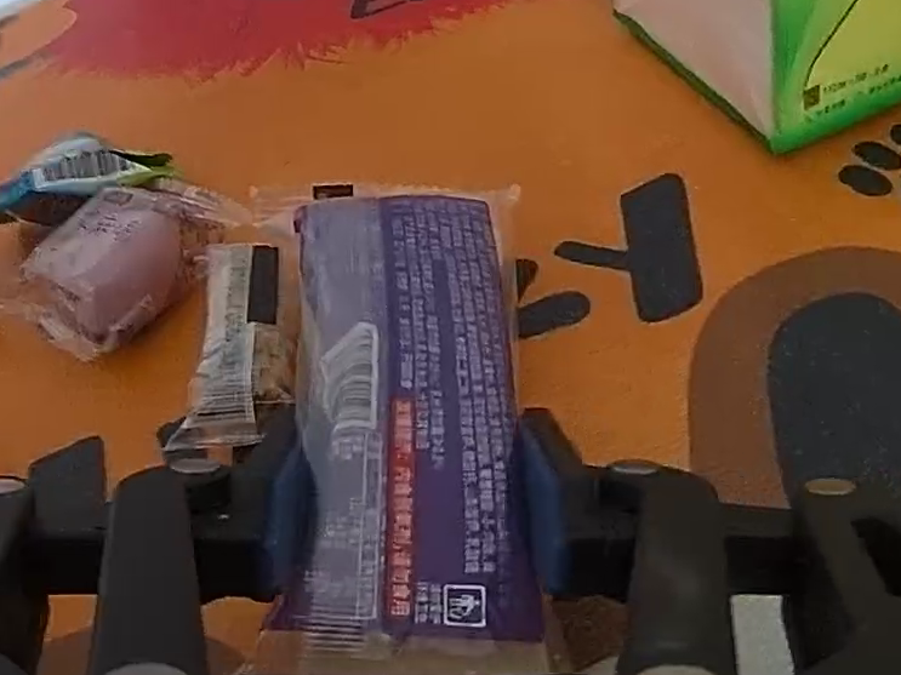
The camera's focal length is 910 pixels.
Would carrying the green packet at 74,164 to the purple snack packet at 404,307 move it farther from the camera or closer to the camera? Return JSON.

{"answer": "closer"}

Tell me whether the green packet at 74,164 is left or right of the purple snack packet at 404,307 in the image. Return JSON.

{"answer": "left"}

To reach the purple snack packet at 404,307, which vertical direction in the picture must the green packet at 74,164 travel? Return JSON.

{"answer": "down"}

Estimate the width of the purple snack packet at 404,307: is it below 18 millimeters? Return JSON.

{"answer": false}

